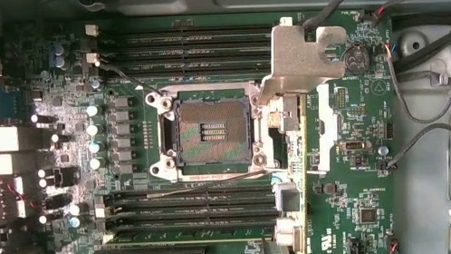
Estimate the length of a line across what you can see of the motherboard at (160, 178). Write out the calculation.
Actual size ≈ 28.0 cm
Endpoints: (22, 186), (385, 165)
Size in pixels = sqrt((385 - 22)^2 + (186 - 165)^2) = 364 px
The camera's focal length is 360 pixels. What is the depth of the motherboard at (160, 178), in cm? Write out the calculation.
Depth = focal length * actual size / size in pixels = 360 * 28.0 / 364 = 27.7 cm
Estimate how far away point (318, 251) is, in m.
0.290
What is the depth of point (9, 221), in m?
0.271
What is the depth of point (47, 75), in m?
0.276
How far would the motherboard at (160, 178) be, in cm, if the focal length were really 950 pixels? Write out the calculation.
Depth = focal length * actual size / size in pixels = 950 * 28.0 / 364 = 73.1 cm
